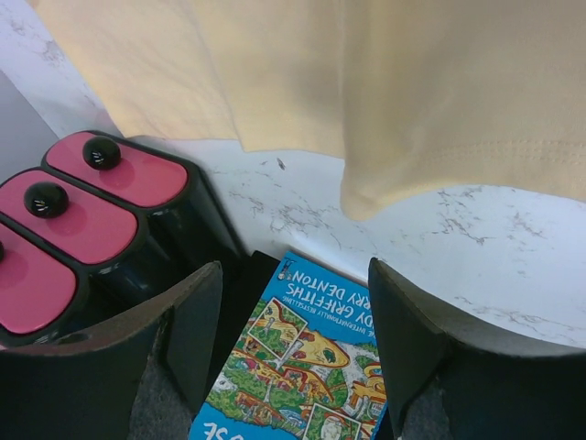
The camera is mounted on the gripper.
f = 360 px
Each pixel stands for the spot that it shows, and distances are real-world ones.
range point column 216, row 224 to point column 406, row 258 - 17.9cm
Distance (point column 517, row 14, point column 285, row 192) - 18.0cm
greater camera distance (point column 548, row 303, point column 406, row 258) - point column 406, row 258
point column 517, row 14 observed depth - 11.4cm
